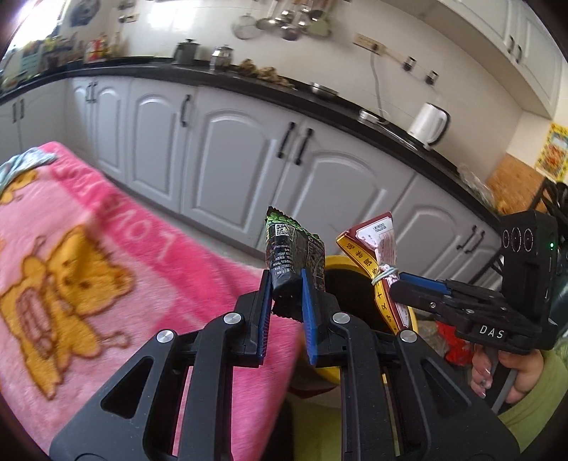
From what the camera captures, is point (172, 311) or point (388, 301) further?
point (172, 311)

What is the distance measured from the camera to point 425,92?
828 mm

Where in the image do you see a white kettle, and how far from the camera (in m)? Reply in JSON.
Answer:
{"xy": [428, 124], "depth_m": 0.781}

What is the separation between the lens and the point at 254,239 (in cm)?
92.5

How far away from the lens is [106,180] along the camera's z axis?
0.976 ft

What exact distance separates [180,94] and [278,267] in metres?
0.815

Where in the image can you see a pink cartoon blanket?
(89, 266)

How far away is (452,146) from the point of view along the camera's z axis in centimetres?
92.8

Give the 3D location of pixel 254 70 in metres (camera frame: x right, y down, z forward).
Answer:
(-0.144, -0.768, 0.873)

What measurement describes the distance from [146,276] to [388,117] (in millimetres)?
1223

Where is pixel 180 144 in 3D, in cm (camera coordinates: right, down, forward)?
(-41.0, -32.0, 75.4)

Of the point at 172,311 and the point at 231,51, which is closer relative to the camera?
the point at 172,311

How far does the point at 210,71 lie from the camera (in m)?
0.636

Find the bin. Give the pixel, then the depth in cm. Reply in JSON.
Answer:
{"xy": [337, 264], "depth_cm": 43.4}

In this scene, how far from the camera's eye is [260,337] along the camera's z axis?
72 millimetres

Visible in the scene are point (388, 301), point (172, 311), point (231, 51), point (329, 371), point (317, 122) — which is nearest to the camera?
point (388, 301)

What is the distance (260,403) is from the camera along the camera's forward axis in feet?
0.510

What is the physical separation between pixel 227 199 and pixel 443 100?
4.103ft

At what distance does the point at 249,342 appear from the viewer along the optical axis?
0.069m

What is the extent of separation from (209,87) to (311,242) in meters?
0.717

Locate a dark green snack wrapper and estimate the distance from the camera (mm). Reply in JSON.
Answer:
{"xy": [293, 250], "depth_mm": 128}
